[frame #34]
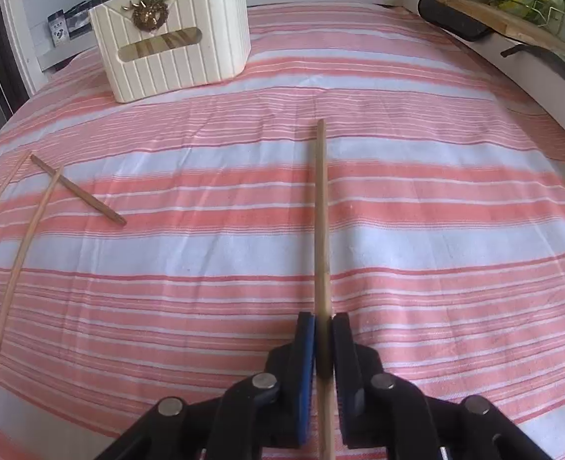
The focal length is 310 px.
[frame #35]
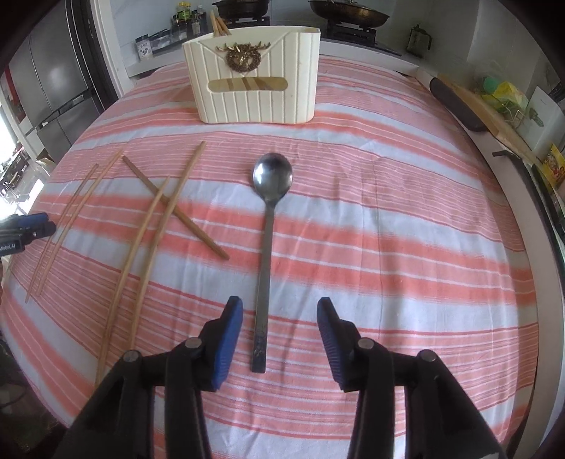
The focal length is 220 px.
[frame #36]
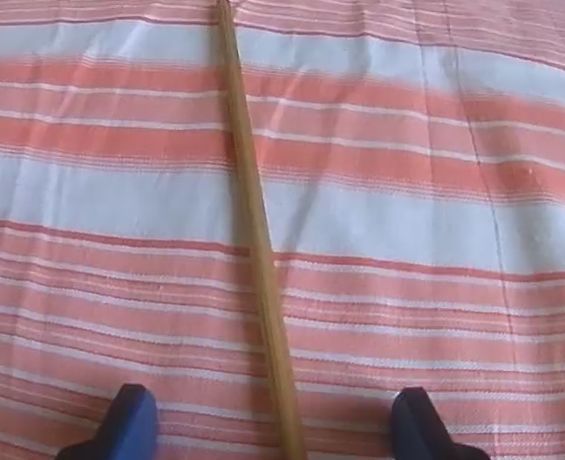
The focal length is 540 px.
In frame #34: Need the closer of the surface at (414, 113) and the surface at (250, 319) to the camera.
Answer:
The surface at (250, 319).
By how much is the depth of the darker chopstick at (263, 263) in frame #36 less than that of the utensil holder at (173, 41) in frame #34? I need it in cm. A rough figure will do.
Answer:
10 cm.
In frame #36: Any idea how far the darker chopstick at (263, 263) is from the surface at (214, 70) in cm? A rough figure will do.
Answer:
Approx. 9 cm.
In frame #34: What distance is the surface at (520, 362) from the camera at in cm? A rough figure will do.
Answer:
Approx. 10 cm.
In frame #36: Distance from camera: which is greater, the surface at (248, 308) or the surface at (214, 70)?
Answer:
The surface at (214, 70).
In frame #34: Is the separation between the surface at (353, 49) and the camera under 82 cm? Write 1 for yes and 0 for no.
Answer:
1
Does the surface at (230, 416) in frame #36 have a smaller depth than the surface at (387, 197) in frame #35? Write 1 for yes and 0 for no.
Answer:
1
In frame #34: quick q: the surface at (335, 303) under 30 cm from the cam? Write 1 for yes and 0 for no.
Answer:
1
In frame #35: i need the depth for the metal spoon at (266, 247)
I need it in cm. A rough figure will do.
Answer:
Approx. 17 cm.
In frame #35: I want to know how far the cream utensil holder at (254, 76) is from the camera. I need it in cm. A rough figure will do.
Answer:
Approx. 19 cm.
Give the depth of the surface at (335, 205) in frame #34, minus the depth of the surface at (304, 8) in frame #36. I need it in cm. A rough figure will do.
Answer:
-6 cm.
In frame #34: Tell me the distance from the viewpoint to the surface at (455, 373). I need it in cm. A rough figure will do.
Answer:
Approx. 10 cm.
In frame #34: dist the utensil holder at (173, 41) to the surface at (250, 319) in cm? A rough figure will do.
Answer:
Approx. 28 cm.
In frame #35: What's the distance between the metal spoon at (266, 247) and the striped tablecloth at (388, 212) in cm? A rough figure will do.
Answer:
Approx. 12 cm.
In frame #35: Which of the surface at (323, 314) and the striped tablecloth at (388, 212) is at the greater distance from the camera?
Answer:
The striped tablecloth at (388, 212).
